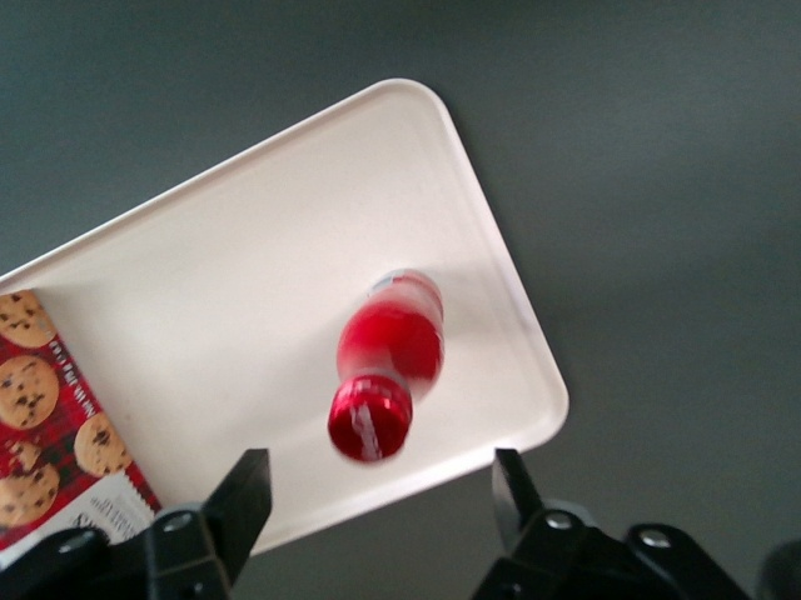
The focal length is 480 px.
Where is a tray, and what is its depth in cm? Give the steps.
Position in the image: (202, 306)
Opposite edges: (121, 432), (502, 241)
Apparent size = √((502 − 121)² + (432 − 241)²) = 426 px
Physical size ≈ 30.6 cm
Distance = focal length × physical size / apparent size = 480 × 30.6 / 426 = 34.5 cm
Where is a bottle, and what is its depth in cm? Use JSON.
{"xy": [391, 343], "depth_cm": 20.2}
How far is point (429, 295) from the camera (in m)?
0.285
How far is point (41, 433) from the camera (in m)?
0.296
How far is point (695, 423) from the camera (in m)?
0.337
